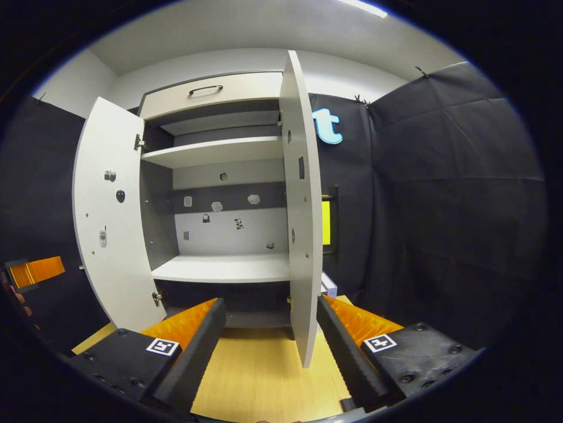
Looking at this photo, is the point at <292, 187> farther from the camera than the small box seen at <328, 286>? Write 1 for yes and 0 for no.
0
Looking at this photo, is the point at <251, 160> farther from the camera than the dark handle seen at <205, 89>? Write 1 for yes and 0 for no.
1
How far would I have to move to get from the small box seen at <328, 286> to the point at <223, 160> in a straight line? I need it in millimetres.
About 629 mm, straight-line.
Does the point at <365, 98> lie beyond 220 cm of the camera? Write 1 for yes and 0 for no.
0
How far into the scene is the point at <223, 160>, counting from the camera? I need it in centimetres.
It's about 67.4 cm away.
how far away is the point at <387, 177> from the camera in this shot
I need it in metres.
Maybe 0.884 m.
